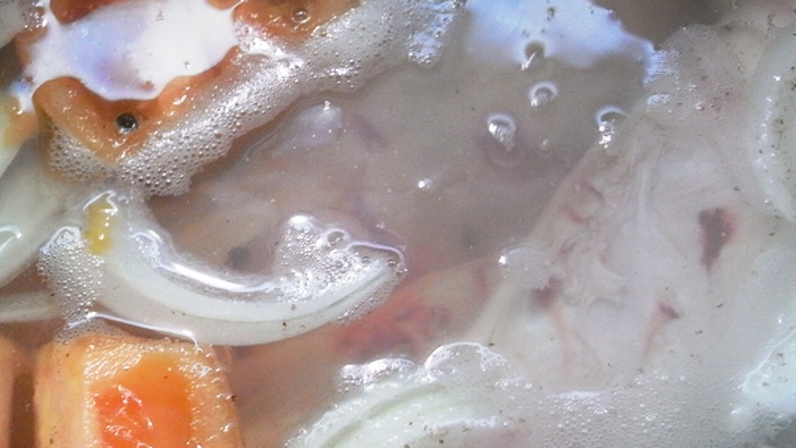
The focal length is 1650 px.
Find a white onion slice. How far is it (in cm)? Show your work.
Position in the image: (214, 290)
Opposite edges: (41, 274), (390, 287)
Span in the image = sqrt((390 - 41)**2 + (287 - 274)**2) = 349 px
Real span ~ 6.1 cm
Depth = focal length * real span / span in the image = 1650 * 6.1 / 349 = 28.8 cm
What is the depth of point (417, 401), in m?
0.280
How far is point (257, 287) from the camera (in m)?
0.289
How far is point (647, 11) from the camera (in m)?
0.307
